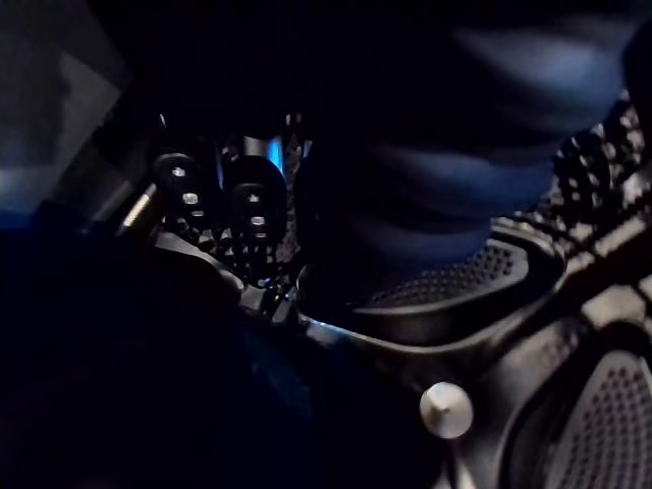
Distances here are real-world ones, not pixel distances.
### How far is it from the point at (372, 152) over to the point at (38, 64)?
8 centimetres.

### Please estimate how far the point at (129, 218) lies from the point at (413, 240).
10 centimetres.

### Say the depth of the point at (372, 152).
7 centimetres.

### Find the difference in distance from the camera, the point at (129, 218) versus the point at (521, 181).
4 centimetres.

